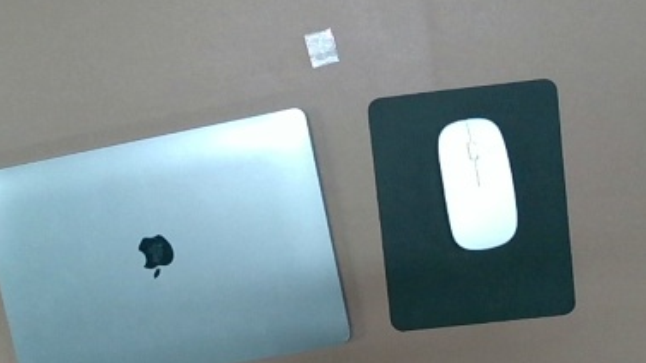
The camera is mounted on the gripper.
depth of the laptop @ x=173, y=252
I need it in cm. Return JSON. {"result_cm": 58.6}
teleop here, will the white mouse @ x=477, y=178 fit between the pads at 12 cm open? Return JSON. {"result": true}
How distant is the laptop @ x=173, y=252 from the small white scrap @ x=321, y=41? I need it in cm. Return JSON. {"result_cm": 22.5}
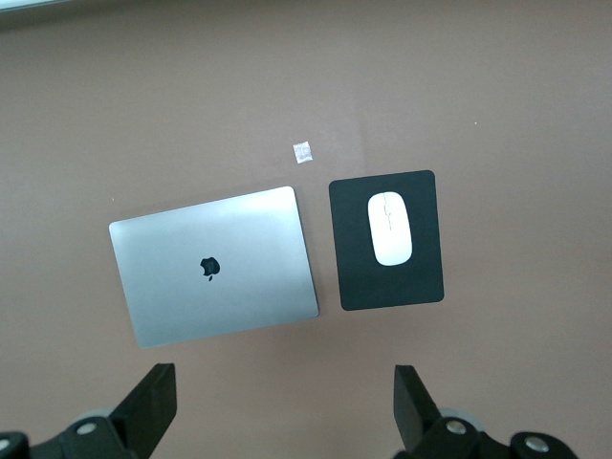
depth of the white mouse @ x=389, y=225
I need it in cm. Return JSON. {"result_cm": 57.7}
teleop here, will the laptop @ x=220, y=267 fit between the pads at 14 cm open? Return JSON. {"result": false}
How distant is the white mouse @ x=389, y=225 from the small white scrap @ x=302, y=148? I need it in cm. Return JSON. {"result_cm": 17.9}
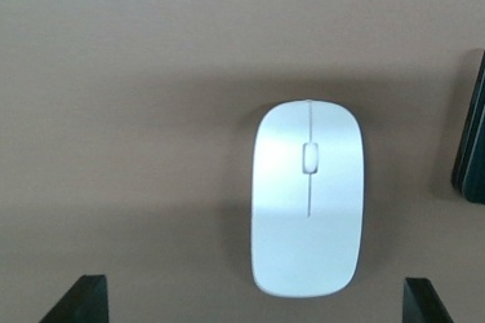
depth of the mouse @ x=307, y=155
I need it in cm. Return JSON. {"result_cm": 25.4}
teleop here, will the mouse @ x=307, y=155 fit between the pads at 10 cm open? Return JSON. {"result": true}
